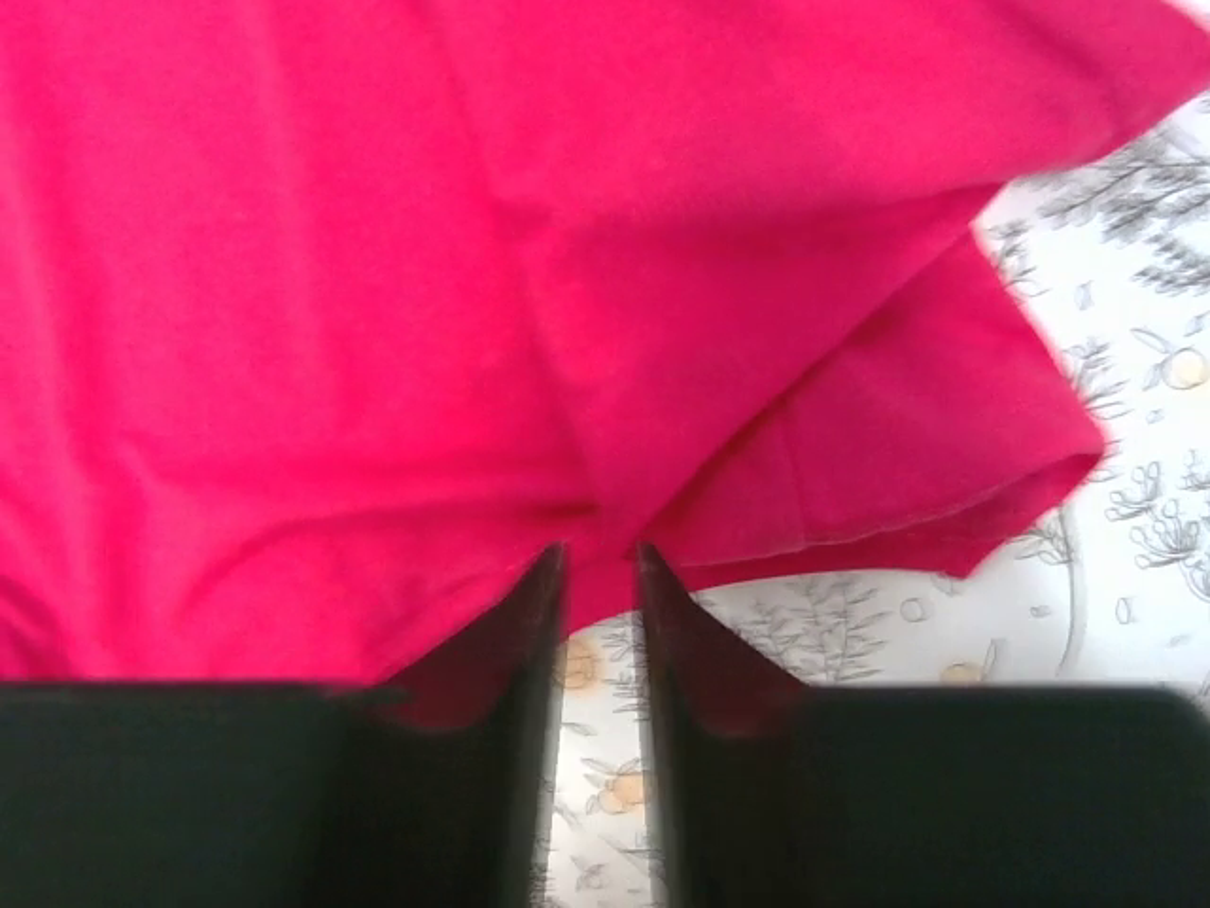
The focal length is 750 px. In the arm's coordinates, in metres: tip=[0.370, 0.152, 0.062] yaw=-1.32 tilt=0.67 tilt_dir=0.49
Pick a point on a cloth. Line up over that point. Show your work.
Cloth: at (397, 294)
Spot straight below the gripper: (619, 521)
Offset right in the picture ~ -0.061 m
Offset up in the picture ~ 0.051 m
Picture right, in the arm's axes = (cos(yaw), sin(yaw)) = (cos(-1.32), sin(-1.32)) = (0.248, -0.969)
Picture up, in the arm's axes = (-sin(yaw), cos(yaw)) = (0.969, 0.248)
Move = offset right * picture right + offset up * picture up = -0.061 * (0.248, -0.969) + 0.051 * (0.969, 0.248) = (0.034, 0.072) m
Goal = tip + move = (0.370, 0.152) + (0.034, 0.072) = (0.404, 0.224) m
Distance to move = sqrt(0.034**2 + 0.072**2) = 0.080 m
Lined up already (within 0.02 m)? 0.080 >= 0.02, so no
